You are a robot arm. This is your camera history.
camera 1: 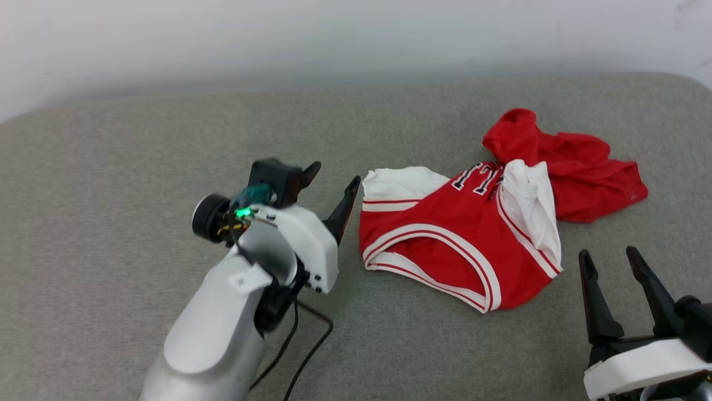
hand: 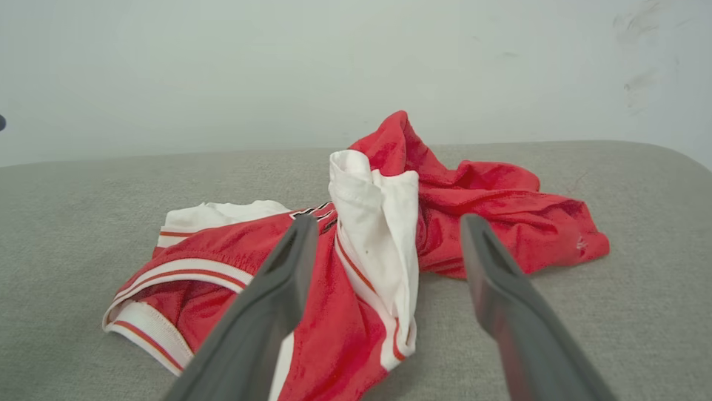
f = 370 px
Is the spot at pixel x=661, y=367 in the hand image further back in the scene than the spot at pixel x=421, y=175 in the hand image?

no

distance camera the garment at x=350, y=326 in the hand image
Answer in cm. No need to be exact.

22

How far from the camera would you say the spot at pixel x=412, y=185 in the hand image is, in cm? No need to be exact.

25

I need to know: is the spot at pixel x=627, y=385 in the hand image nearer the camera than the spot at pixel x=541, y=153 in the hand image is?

yes

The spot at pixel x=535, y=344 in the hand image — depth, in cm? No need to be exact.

7

